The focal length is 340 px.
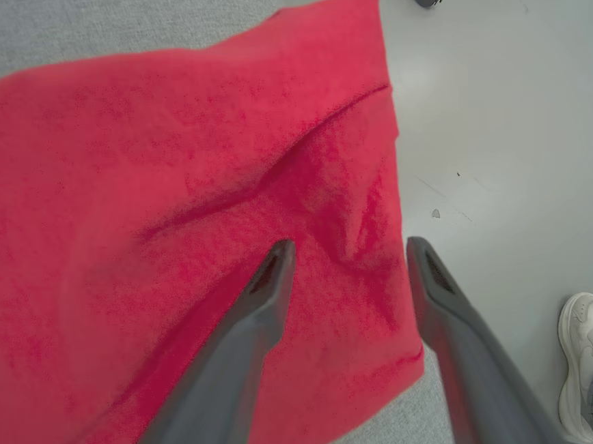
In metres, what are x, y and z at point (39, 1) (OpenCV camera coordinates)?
(-0.151, -0.130, 0.206)

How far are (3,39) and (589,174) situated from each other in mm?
1294

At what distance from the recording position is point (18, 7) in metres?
0.202

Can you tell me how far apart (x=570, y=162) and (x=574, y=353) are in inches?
21.85

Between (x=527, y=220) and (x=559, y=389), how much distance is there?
1.514 ft

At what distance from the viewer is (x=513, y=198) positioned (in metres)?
0.875

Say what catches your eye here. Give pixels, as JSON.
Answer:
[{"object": "garment", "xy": [138, 215]}]

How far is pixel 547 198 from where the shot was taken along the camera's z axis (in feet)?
2.932

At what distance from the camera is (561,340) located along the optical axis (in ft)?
2.749

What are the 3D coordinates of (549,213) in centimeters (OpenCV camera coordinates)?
(72.9, -2.5, 88.8)

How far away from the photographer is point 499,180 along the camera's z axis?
86.7 cm

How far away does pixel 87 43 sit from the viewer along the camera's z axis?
21.0 cm

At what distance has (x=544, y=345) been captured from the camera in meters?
0.828

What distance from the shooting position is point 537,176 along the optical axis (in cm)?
89.7

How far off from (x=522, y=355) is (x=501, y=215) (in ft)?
1.224
